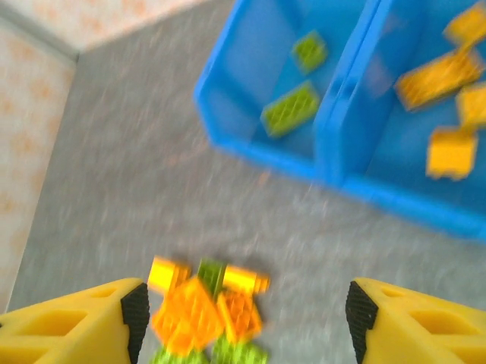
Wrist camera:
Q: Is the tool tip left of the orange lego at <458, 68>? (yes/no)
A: Yes.
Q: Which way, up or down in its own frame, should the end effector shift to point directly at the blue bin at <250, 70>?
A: up
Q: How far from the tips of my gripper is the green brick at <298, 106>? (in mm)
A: 287
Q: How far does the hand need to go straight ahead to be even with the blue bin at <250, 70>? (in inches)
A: 11.8
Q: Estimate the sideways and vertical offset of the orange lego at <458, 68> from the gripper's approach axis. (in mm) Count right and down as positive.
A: (194, -46)
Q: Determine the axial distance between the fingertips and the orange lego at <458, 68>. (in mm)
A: 218
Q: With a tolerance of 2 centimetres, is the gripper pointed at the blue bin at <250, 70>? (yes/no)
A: No.
